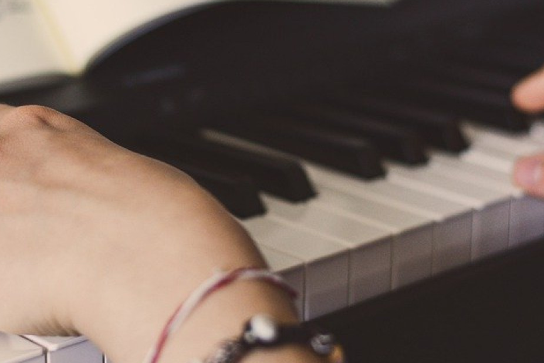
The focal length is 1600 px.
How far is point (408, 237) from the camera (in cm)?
65.3
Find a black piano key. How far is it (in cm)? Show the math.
Position in the image: (310, 144)
Edge pixels: (220, 124), (382, 167)
Span in the image = √((382 - 220)² + (167 - 124)²) = 168 px
Actual span ≈ 7.7 cm
Depth = focal length × actual span / span in the image = 1600 × 7.7 / 168 = 73.3 cm
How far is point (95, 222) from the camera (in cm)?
53.6
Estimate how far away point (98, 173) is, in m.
0.552
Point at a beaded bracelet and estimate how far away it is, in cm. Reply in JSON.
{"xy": [227, 362], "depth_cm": 50.6}
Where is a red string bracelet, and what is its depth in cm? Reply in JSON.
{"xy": [171, 328], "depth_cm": 51.6}
